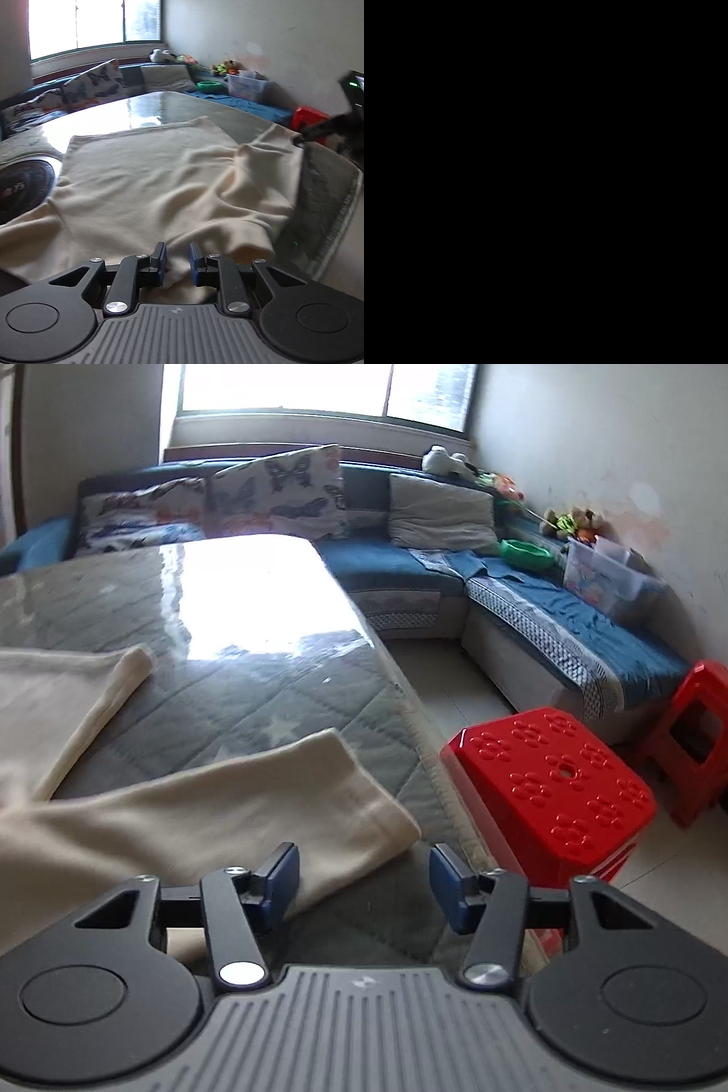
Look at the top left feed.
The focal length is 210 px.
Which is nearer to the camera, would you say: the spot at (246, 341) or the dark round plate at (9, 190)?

The spot at (246, 341) is closer.

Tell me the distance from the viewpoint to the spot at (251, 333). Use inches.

Approximately 1.8 inches.

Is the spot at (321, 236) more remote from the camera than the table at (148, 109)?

no

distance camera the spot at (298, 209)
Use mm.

The spot at (298, 209) sits about 223 millimeters away.

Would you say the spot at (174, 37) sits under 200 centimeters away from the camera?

no

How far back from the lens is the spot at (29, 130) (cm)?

Somewhere near 47.5 centimeters.

